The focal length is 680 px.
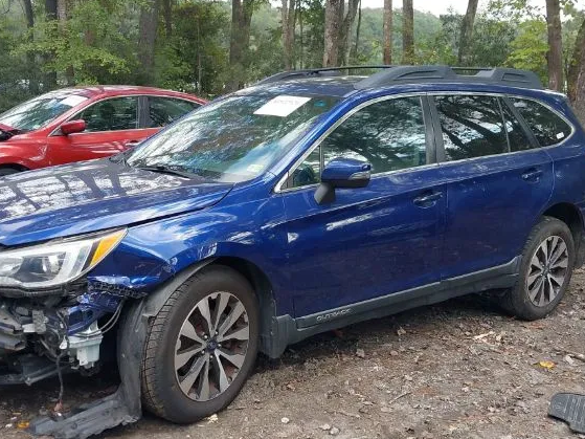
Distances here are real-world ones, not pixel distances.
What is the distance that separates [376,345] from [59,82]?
1544cm

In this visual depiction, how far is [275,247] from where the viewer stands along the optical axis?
147 inches

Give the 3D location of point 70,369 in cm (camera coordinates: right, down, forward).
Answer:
(-109, 73, 330)

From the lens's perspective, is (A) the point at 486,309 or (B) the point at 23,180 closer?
(B) the point at 23,180

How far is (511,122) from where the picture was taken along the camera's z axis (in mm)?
5268

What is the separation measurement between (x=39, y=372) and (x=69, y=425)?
0.31 m

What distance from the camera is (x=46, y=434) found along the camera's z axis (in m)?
3.36

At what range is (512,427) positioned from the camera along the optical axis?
12.3ft

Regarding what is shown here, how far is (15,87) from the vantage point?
68.6ft

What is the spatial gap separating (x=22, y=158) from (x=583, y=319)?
229 inches

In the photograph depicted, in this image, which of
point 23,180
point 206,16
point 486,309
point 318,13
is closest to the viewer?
point 23,180

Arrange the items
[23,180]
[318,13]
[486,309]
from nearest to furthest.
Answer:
[23,180]
[486,309]
[318,13]

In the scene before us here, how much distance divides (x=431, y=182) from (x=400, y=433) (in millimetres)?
1656

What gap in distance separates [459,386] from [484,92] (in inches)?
86.2

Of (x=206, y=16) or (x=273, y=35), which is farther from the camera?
(x=273, y=35)

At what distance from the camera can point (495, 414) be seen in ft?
12.8

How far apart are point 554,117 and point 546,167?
0.53 meters

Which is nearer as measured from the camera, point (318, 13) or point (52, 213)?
point (52, 213)

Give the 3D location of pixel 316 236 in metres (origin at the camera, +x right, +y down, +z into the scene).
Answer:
(0.14, 0.10, 3.90)

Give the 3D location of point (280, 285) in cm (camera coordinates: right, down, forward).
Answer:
(-6, 37, 379)

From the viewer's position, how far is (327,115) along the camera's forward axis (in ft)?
13.6

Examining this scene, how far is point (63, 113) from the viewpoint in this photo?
812 cm

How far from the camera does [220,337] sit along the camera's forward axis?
3.62 m
